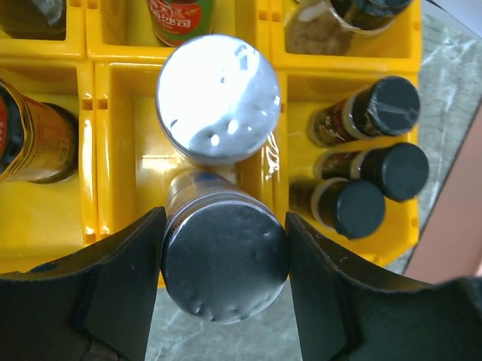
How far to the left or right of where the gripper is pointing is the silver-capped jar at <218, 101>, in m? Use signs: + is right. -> -0.004
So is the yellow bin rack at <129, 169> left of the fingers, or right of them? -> left
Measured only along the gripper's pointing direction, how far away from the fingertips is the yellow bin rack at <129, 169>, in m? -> 0.082
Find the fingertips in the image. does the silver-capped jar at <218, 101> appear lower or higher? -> higher
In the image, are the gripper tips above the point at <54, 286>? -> yes
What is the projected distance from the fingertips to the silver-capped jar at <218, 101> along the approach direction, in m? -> 0.030
